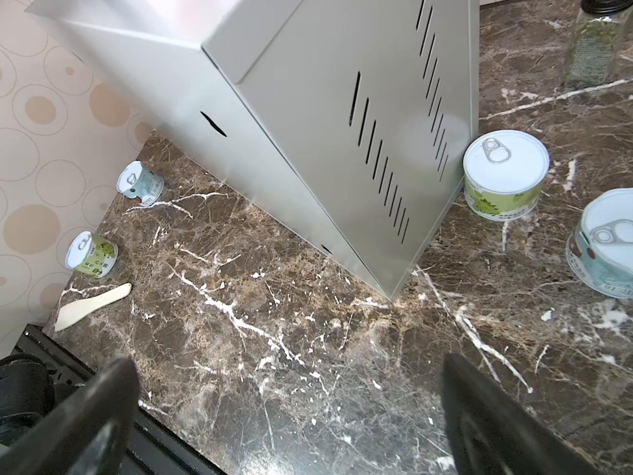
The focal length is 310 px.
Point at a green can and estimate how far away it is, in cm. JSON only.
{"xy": [93, 253], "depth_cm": 62.8}
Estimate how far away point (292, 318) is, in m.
0.424
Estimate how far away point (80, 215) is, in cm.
78.6
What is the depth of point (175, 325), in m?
0.511
